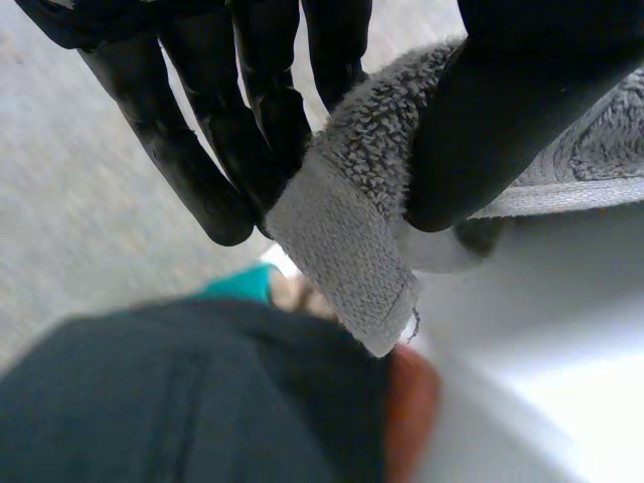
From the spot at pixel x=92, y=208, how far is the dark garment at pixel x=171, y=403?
41.5 cm
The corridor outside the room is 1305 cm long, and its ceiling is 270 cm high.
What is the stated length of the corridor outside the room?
1305 cm
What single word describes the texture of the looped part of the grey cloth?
Fluffy
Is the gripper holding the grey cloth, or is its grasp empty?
The gripper is holding the grey cloth between its fingers.
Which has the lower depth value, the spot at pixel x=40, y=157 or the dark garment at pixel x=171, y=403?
the dark garment at pixel x=171, y=403
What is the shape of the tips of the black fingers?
Rounded
